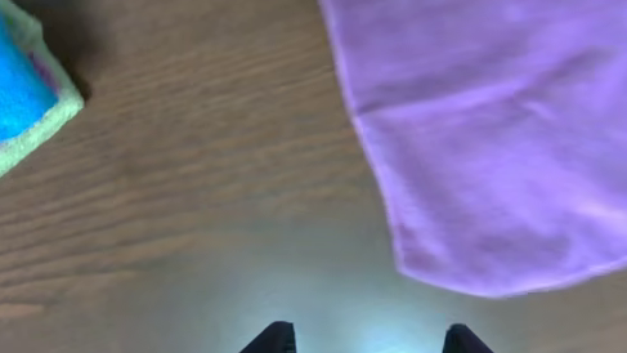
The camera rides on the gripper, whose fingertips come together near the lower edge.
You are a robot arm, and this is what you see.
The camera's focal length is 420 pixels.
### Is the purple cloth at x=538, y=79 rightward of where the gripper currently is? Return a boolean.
True

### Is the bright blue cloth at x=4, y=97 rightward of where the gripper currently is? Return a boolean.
False

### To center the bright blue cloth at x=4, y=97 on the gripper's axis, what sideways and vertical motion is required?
You'd move 186 millimetres left and 24 millimetres up.

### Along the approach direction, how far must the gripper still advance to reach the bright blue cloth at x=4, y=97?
143 millimetres ahead.

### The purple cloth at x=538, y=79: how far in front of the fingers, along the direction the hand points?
250 millimetres from the fingertips.

